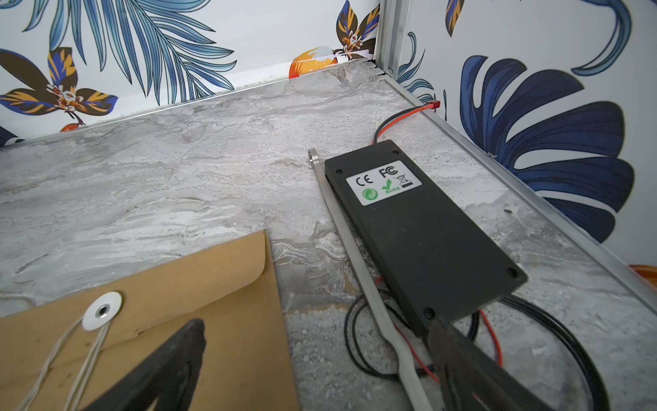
left or right the black power box located at 446,270	right
camera depth of the black power box located at 446,270 (cm)	14.1
